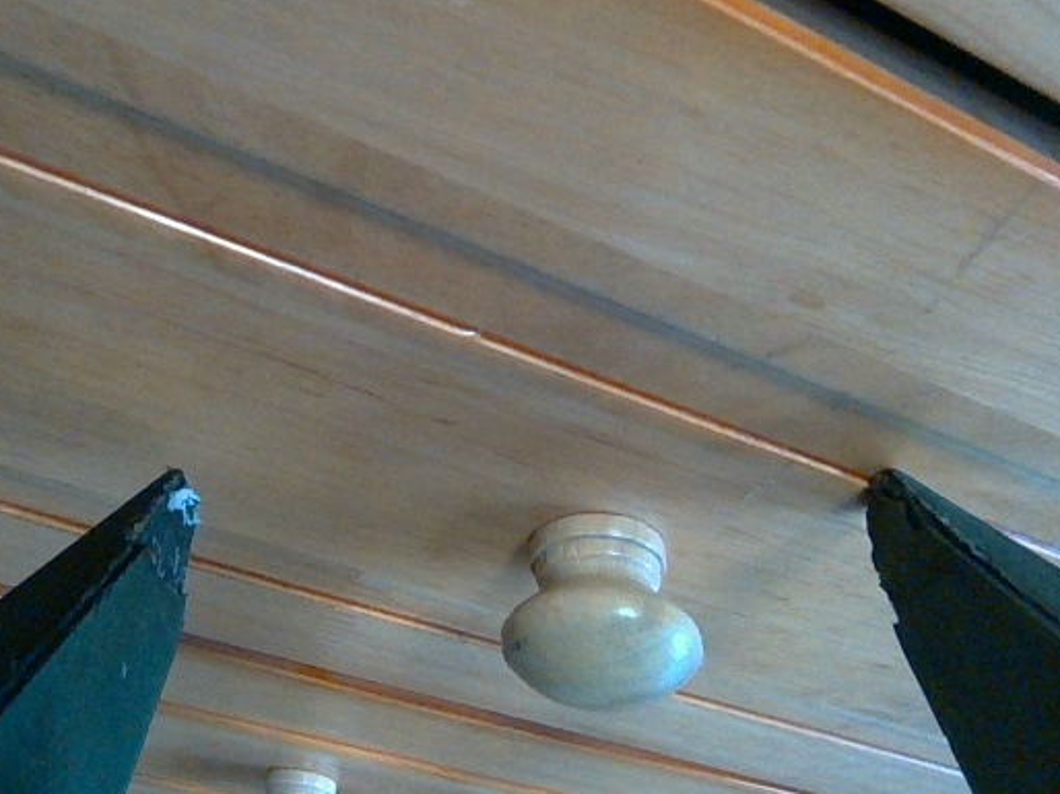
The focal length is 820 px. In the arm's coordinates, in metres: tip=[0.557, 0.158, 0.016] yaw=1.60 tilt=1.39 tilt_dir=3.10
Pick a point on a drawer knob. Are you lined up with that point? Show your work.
Drawer knob: at (603, 636)
Where the gripper would land, going straight down: (513, 492)
Offset right in the image ~ 0.014 m
Offset up in the image ~ -0.012 m
Image right, in the arm's axes = (cos(yaw), sin(yaw)) = (cos(1.60), sin(1.60)) = (-0.029, 1.000)
Image up, in the arm's axes = (-sin(yaw), cos(yaw)) = (-1.000, -0.029)
Move = offset right * image right + offset up * image up = 0.014 * (-0.029, 1.000) + (-0.012) * (-1.000, -0.029) = (0.012, 0.014) m
New position = tip + move = (0.557, 0.158) + (0.012, 0.014) = (0.569, 0.172) m
Length of the move = sqrt(0.012**2 + 0.014**2) = 0.018 m
Lined up (within 0.02 m)? 0.018 < 0.02, so yes
